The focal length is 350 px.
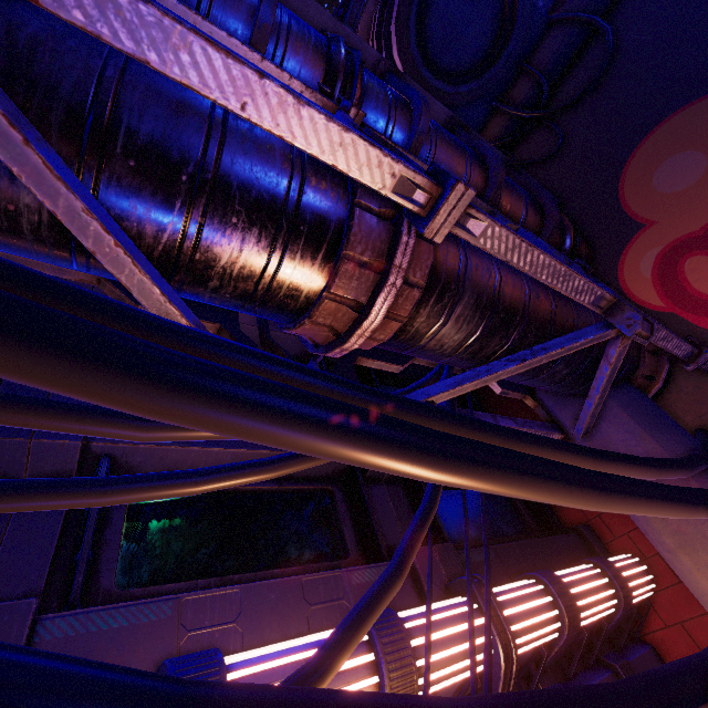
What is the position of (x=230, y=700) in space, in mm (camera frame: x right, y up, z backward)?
(-281, -790, -807)

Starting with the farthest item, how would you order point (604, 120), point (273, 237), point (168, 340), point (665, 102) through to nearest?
point (604, 120) > point (665, 102) > point (273, 237) > point (168, 340)

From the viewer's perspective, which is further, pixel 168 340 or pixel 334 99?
pixel 334 99

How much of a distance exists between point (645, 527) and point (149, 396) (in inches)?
230

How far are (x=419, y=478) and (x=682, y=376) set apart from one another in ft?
21.9

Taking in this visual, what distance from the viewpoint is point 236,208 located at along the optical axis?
6.67 feet

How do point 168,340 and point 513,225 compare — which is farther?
point 513,225

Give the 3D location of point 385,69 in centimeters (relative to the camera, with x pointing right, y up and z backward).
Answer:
(46, 419, -520)

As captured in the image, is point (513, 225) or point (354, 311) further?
point (513, 225)

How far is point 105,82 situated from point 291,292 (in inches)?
54.3

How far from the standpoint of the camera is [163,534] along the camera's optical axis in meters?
4.42

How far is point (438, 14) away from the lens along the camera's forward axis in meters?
6.82

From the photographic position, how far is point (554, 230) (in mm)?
5891

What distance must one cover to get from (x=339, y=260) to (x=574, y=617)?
6.12m

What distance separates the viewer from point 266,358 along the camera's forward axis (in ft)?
4.61

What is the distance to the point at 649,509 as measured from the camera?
5.75 feet

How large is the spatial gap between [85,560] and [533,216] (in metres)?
7.55

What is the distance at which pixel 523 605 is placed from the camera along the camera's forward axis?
480 cm

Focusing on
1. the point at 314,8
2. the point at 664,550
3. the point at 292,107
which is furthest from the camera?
the point at 314,8

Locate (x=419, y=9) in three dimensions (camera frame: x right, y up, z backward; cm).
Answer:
(124, 647, -665)

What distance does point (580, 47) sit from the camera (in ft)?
26.7

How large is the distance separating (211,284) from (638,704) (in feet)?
9.29

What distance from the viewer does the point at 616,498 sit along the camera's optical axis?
158 centimetres
